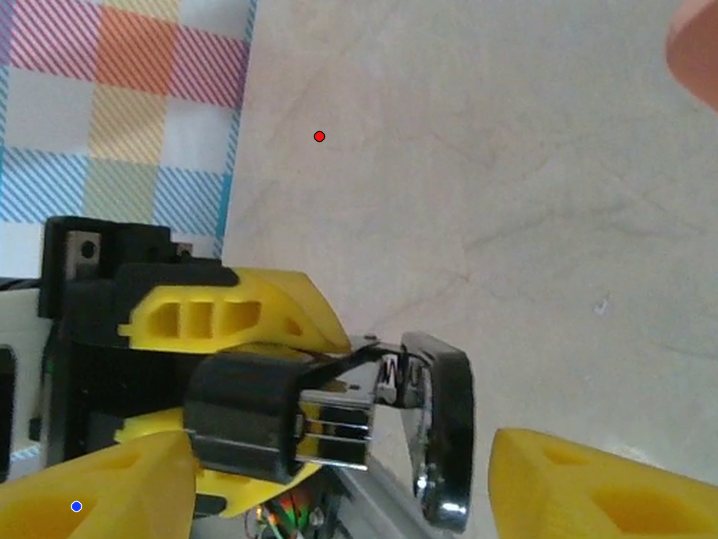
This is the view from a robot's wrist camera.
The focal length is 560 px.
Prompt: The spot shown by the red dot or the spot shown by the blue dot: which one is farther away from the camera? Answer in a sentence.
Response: Depth comparison of the spot shown by the red dot and the spot shown by the blue dot: the farther is the spot shown by the red dot.

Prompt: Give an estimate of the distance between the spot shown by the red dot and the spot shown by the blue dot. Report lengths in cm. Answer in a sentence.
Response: A string stretched from the spot shown by the red dot to the spot shown by the blue dot would measure 45.7 cm.

